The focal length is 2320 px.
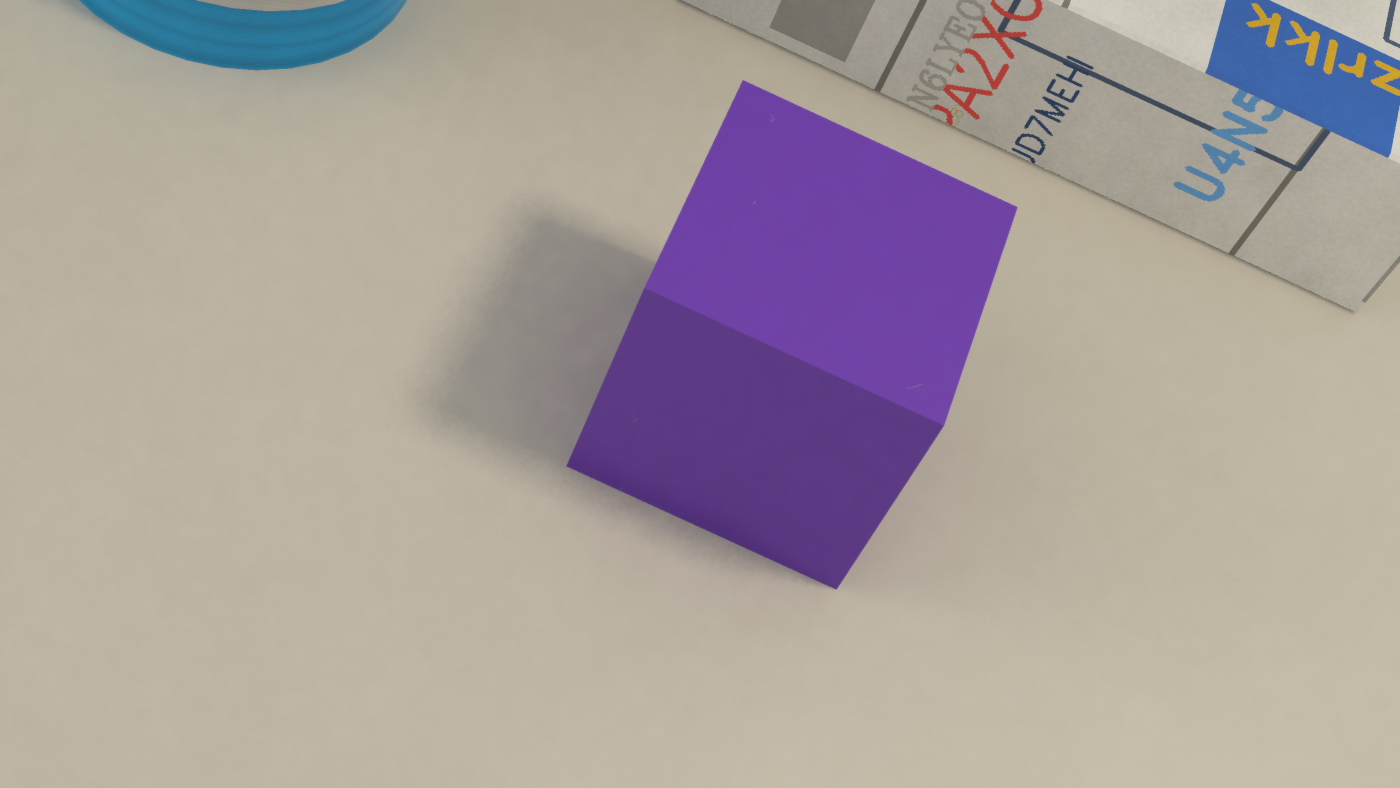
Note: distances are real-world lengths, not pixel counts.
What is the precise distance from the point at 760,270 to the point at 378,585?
0.075 metres

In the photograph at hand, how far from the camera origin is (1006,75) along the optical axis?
431mm

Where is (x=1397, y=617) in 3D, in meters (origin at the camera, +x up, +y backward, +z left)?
(-0.039, -0.406, -0.122)

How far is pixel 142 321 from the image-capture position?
367mm

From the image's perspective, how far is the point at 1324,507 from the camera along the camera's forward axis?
0.416 metres

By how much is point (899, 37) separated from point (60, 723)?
0.201 m

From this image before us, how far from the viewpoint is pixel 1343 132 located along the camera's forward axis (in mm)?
417

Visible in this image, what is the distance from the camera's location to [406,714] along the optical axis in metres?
0.341

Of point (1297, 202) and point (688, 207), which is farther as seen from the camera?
point (1297, 202)

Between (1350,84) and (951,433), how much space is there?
0.334ft

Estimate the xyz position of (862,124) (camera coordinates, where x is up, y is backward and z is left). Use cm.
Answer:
(5.1, -43.9, -3.1)

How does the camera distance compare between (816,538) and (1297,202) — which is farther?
(1297,202)

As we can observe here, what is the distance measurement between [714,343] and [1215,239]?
0.470 feet

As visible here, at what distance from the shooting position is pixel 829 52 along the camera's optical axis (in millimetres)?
441

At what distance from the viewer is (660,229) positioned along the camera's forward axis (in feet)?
1.342

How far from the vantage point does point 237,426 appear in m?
0.361

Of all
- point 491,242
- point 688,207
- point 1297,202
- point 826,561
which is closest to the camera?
point 688,207

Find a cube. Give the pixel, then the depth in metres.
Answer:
(796, 337), 0.340 metres
